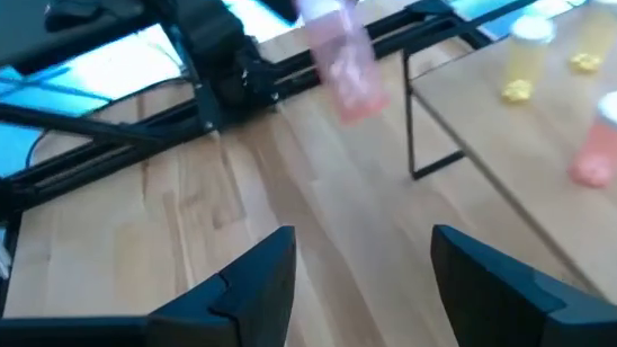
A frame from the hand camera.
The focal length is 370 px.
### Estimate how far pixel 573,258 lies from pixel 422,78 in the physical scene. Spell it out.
Nineteen centimetres.

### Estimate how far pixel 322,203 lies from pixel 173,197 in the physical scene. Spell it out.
Twenty-one centimetres.

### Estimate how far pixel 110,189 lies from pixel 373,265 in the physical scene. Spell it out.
Forty centimetres.

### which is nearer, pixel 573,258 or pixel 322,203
Pixel 573,258.

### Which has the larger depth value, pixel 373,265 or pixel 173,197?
Pixel 173,197.

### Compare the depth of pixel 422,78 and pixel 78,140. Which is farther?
Pixel 78,140.

